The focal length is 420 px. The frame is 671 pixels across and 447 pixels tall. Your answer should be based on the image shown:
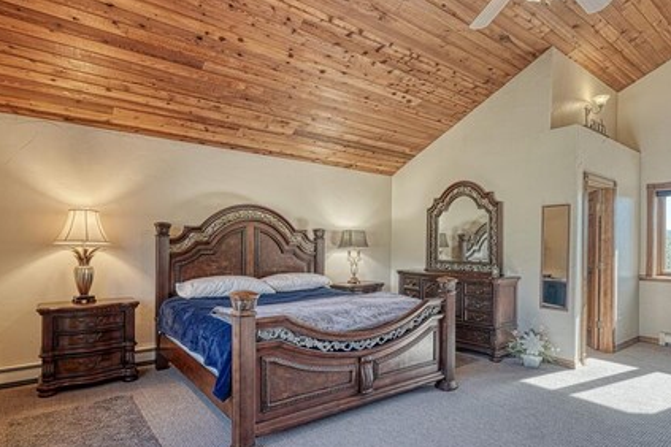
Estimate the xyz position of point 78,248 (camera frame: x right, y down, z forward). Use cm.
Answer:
(-227, 24, 396)

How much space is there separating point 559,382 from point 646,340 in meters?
2.45

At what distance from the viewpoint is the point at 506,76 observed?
4.90 meters

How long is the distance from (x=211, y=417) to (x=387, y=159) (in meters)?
4.19

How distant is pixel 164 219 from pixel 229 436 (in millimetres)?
2630

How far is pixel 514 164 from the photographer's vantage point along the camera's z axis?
4.85m

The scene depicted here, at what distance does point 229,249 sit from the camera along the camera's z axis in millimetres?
4913

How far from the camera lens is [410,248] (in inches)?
243

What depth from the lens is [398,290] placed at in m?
6.02

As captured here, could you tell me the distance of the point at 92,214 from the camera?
3973mm

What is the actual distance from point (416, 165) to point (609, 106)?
2.73 metres

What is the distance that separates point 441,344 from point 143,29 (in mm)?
3493

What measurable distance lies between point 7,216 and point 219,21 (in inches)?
100

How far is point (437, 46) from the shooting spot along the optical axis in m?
4.19

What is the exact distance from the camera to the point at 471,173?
5.35 metres

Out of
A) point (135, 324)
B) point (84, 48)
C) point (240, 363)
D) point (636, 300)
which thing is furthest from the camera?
point (636, 300)

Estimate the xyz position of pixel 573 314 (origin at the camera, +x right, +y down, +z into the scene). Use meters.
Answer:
(2.54, 0.97, 4.16)

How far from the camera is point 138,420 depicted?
10.0 feet

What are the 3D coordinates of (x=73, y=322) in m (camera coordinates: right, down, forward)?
(-2.18, 0.85, 3.69)

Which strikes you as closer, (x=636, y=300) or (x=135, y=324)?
(x=135, y=324)

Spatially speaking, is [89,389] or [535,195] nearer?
[89,389]

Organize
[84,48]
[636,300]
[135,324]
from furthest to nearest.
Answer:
[636,300]
[135,324]
[84,48]
